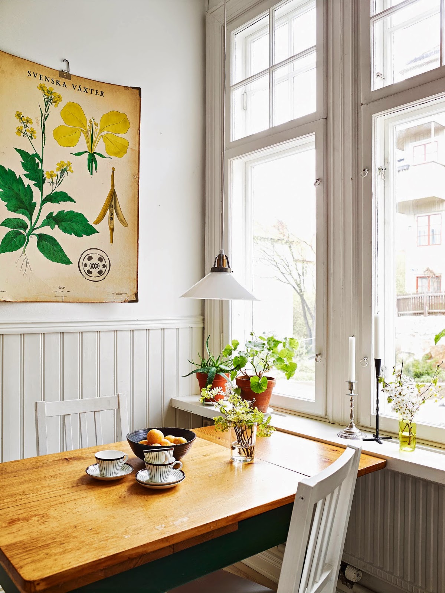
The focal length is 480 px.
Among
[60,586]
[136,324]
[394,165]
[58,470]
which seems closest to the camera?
[60,586]

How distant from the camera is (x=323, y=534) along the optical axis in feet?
3.80

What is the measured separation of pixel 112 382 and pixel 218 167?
1346mm

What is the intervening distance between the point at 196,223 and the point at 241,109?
27.2 inches

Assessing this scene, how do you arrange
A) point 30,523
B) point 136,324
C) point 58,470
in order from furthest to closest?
1. point 136,324
2. point 58,470
3. point 30,523

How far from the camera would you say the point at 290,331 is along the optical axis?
95.3 inches

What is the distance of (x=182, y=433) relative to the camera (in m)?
1.76

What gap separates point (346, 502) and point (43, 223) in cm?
174

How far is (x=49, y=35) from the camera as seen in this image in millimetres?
2254

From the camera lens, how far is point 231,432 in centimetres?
170

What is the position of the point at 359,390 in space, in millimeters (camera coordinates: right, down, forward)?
(574, 397, 2012)

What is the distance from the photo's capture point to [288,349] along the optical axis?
224cm

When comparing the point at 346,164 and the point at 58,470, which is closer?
the point at 58,470

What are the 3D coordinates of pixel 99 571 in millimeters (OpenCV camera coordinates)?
(-267, 599, 1042)

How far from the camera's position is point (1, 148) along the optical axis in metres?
2.11

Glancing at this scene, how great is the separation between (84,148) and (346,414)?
1.76 m

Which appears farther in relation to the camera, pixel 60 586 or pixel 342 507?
pixel 342 507

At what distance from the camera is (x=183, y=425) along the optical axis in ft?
8.90

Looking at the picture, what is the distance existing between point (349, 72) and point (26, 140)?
146 centimetres

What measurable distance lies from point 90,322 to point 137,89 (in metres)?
1.26

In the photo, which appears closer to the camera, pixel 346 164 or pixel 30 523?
pixel 30 523

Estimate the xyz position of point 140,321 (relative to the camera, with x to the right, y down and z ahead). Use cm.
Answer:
(-44, 13, 255)

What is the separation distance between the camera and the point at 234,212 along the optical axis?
270 cm
